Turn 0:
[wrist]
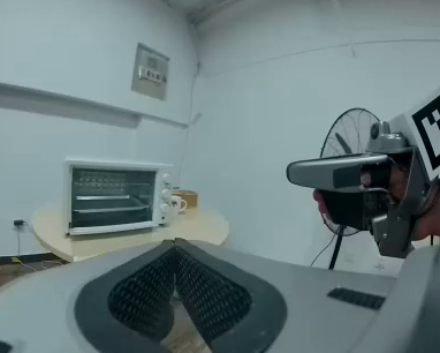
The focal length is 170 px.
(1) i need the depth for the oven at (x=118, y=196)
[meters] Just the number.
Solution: 0.74
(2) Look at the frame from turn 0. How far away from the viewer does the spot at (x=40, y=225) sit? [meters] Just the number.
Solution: 0.42
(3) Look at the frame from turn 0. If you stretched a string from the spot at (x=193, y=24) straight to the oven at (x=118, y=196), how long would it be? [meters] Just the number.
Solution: 2.54
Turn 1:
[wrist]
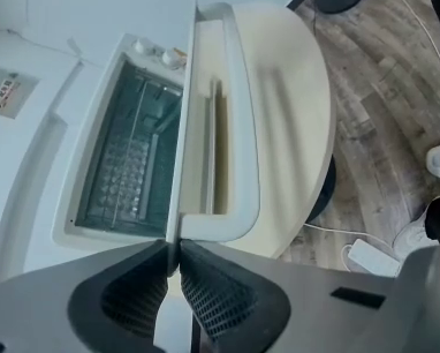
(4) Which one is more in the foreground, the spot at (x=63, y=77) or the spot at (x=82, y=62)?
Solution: spot at (x=63, y=77)
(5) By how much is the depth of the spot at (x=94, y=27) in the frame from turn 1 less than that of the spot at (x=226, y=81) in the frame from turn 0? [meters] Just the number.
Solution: 0.99
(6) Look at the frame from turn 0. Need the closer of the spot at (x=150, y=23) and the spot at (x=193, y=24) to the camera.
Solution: spot at (x=150, y=23)
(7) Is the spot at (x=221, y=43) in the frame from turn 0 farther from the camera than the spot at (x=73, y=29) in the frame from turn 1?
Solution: Yes.
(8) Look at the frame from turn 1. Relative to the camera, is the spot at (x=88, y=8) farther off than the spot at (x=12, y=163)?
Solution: Yes.
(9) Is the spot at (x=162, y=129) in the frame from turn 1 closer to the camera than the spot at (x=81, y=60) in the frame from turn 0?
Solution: Yes.
